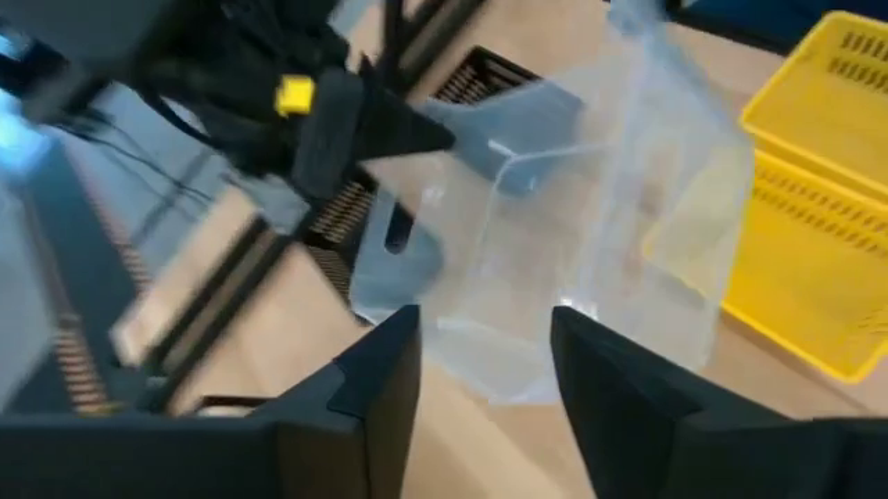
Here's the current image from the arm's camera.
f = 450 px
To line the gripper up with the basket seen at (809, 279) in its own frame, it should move 0.262 m right and 0.077 m down.
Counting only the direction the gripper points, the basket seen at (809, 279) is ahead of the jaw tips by 0.213 m.
